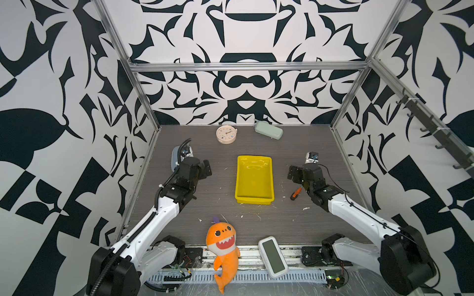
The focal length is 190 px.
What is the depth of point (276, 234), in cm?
81.1
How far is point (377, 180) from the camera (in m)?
0.895
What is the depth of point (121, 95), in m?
0.909
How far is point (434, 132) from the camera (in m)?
0.609
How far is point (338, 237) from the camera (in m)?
0.668
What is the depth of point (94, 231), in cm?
73.0
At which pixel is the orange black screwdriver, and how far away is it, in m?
(292, 197), 0.900 m
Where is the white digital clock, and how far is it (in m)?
(276, 264), 0.699 m
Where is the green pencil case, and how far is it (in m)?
(275, 132), 1.167 m
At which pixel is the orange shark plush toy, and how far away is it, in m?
(221, 238), 0.725 m
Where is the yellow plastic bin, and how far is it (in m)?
(254, 185), 0.974 m
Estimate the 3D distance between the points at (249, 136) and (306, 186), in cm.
54.2
